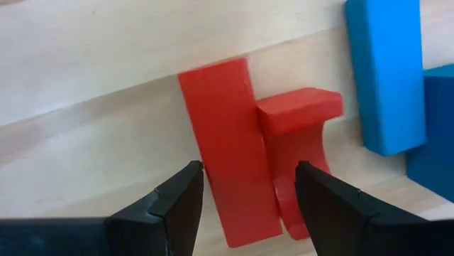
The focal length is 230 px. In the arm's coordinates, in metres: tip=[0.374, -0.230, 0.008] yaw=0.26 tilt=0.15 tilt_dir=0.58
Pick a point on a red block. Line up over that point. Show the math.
Red block: at (216, 88)
Where the gripper would land: (250, 170)
Error right in the image ≈ -0.015 m
Error up in the image ≈ 0.039 m
Image right, in the arm's axes = (cos(yaw), sin(yaw)) = (cos(0.26), sin(0.26)) = (0.966, 0.257)
Image up, in the arm's axes = (-sin(yaw), cos(yaw)) = (-0.257, 0.966)
Move = error right · image right + error up · image up = -0.015 · (0.966, 0.257) + 0.039 · (-0.257, 0.966) = (-0.025, 0.034) m
Goal = tip + move = (0.374, -0.230) + (-0.025, 0.034) = (0.349, -0.196) m
Length of the move = √((-0.025)² + 0.034²) = 0.042 m
Lined up before the move (within 0.02 m)? 0.042 ≥ 0.02, so no
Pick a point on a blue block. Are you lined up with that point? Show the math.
Blue block: at (384, 20)
Where the gripper would land: (250, 170)
Error right in the image ≈ 0.055 m
Error up in the image ≈ 0.065 m
Image right, in the arm's axes = (cos(yaw), sin(yaw)) = (cos(0.26), sin(0.26)) = (0.966, 0.257)
Image up, in the arm's axes = (-sin(yaw), cos(yaw)) = (-0.257, 0.966)
Move = error right · image right + error up · image up = 0.055 · (0.966, 0.257) + 0.065 · (-0.257, 0.966) = (0.036, 0.077) m
Goal = tip + move = (0.374, -0.230) + (0.036, 0.077) = (0.410, -0.153) m
Length of the move = √(0.036² + 0.077²) = 0.085 m
Lined up (within 0.02 m)? 0.085 ≥ 0.02, so no
